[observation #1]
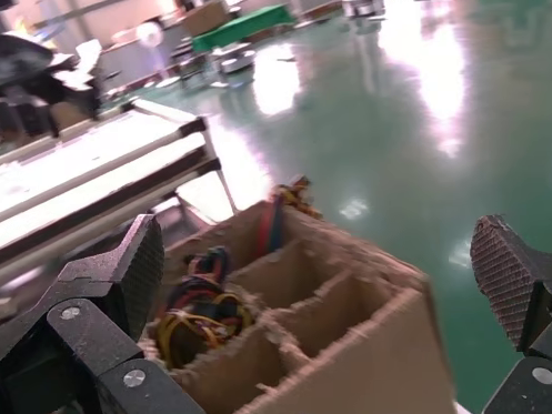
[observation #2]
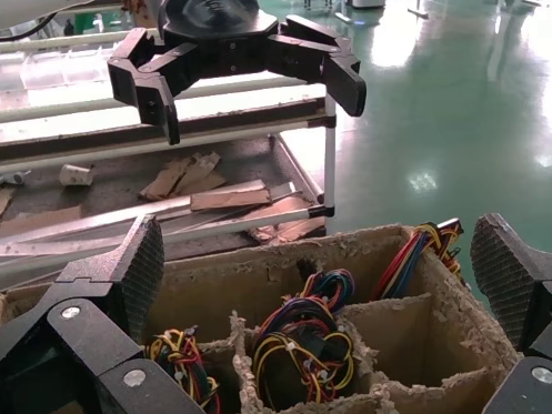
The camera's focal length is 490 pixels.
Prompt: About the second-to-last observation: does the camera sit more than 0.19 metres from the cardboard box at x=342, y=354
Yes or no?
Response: Yes

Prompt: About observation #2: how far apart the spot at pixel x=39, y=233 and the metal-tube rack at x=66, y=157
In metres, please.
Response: 0.39

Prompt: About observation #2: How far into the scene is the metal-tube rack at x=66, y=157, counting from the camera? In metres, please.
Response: 1.07

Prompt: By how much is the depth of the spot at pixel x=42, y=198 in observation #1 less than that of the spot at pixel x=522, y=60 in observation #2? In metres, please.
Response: 2.57

